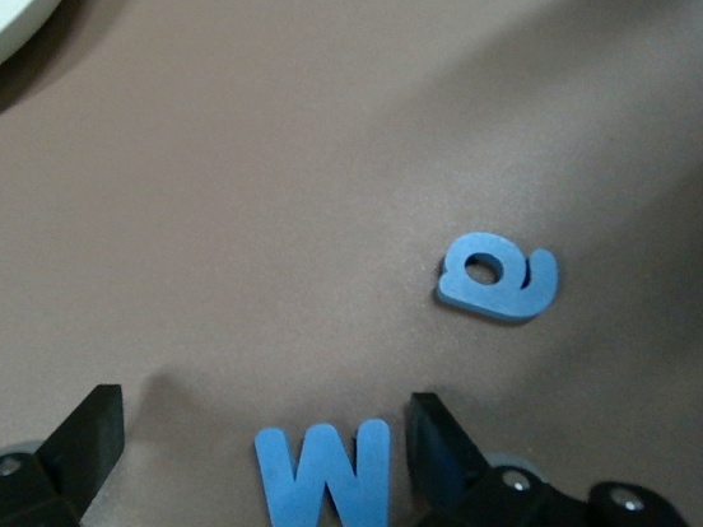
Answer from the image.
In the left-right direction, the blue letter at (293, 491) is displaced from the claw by 1 centimeter right.
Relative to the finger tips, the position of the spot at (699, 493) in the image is lower.
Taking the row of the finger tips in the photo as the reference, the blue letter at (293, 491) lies below it.
